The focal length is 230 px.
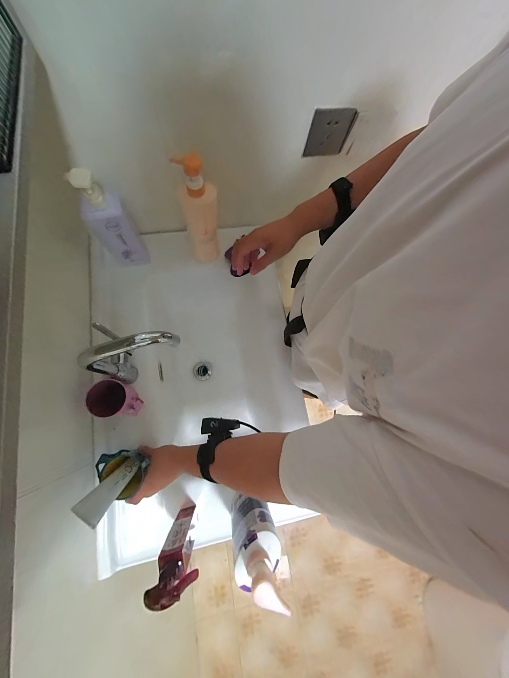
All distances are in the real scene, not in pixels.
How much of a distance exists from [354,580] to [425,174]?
175.1 centimetres

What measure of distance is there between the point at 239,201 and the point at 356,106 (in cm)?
29.0

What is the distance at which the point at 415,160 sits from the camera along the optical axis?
0.212 meters

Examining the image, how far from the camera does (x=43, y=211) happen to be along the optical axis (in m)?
0.458

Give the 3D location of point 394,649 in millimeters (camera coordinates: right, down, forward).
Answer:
(696, 1550, 1134)

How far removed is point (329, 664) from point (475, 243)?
187.7 centimetres

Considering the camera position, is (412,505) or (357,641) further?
(357,641)

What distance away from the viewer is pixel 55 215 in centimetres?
47.5

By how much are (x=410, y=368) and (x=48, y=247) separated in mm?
699

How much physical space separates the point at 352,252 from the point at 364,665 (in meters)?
1.952

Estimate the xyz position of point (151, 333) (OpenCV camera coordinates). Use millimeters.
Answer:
(-167, -9, 370)

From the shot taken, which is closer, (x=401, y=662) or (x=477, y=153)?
(x=477, y=153)

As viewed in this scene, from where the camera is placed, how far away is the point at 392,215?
0.708 ft

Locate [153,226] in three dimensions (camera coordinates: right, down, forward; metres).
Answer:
(-0.280, -0.314, 0.633)

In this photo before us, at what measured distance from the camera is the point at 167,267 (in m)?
0.698

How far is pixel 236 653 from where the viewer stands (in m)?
1.102

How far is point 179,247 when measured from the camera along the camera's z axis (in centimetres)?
68.5

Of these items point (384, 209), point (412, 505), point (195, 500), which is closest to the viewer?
point (412, 505)

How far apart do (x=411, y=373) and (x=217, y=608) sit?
1.585m

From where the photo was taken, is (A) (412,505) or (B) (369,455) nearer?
(A) (412,505)

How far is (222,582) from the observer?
1.139m

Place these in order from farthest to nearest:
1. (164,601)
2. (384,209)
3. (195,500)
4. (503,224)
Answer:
1. (195,500)
2. (164,601)
3. (384,209)
4. (503,224)

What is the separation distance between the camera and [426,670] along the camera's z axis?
1.121 m
